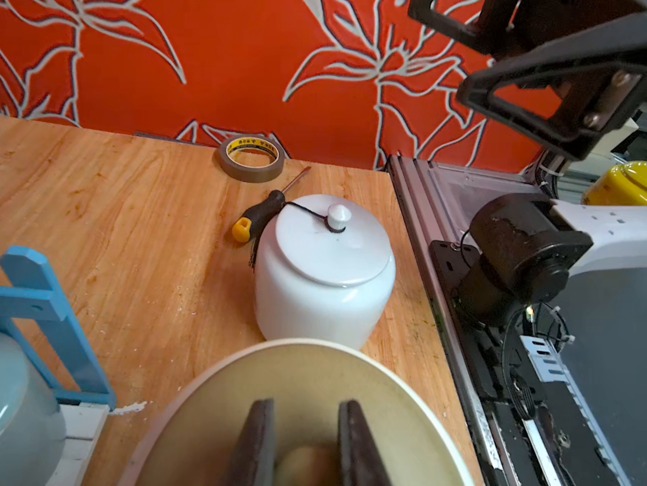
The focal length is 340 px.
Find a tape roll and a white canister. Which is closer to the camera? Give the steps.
Tape roll: pixel (244, 143), depth ≈ 55.7 cm
White canister: pixel (325, 273), depth ≈ 25.7 cm
Compare the depths: 25.7 < 55.7
Answer: white canister
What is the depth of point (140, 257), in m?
0.375
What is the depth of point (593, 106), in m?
0.181
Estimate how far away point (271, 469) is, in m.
0.067
